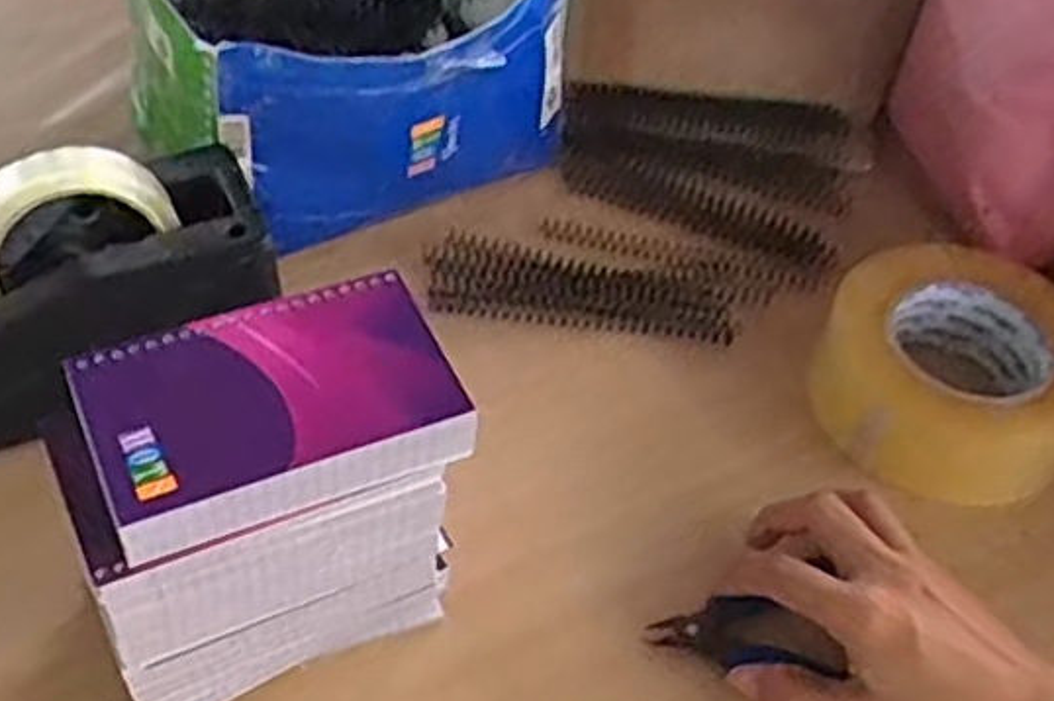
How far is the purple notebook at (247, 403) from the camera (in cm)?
41.8
